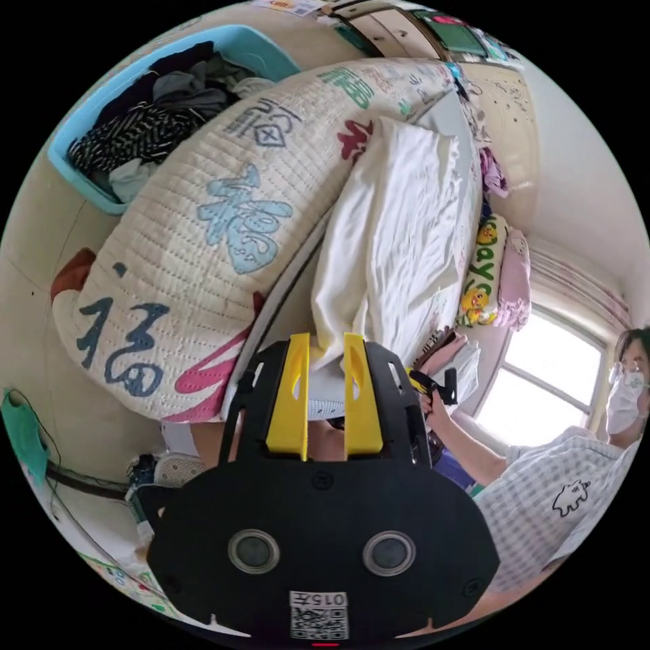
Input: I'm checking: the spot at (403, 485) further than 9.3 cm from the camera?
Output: No.
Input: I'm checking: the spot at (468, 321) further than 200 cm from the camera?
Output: No.
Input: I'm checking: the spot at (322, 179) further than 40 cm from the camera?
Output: No.
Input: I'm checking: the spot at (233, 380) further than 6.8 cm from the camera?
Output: Yes.
